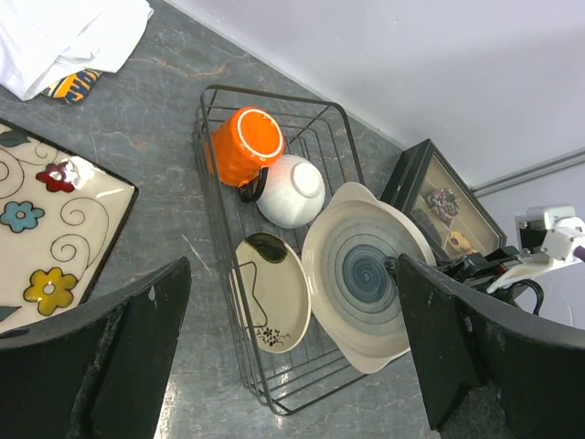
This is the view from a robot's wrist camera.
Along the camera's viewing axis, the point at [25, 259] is 37.4 centimetres out.
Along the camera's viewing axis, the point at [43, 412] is 6.5 centimetres out.
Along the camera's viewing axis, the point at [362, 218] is 41.1 centimetres out.
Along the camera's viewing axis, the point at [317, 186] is 53.6 centimetres out.
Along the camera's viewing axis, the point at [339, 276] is 44.2 centimetres out.
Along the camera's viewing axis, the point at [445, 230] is 75.6 centimetres out.
